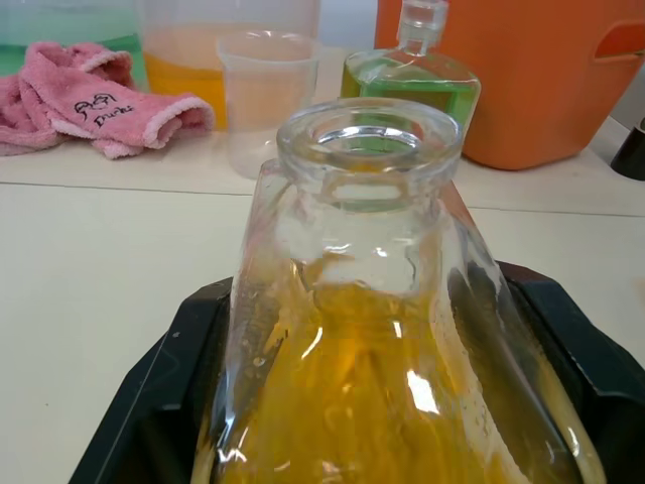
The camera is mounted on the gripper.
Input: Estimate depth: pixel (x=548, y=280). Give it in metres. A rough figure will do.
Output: 0.07m
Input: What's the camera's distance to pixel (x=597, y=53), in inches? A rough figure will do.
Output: 11in
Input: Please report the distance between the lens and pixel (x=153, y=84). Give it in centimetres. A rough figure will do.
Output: 34cm
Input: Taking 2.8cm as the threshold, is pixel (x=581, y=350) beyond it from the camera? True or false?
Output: true
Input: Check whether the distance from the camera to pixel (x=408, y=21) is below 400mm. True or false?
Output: true
